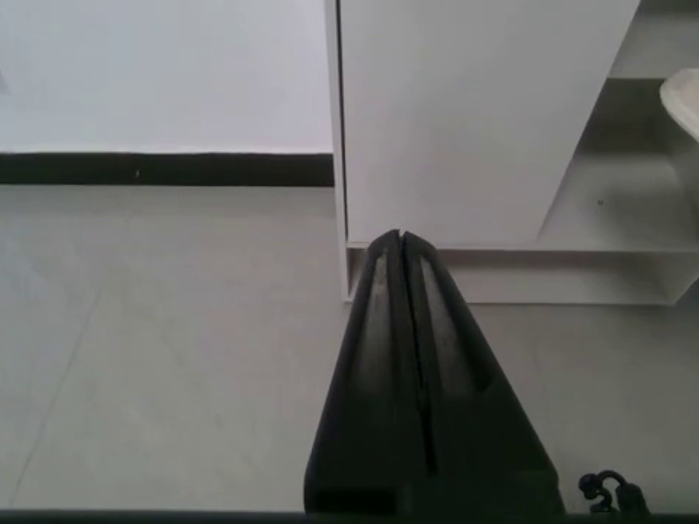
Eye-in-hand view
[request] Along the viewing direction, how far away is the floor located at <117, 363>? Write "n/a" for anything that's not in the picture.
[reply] 59.8 cm
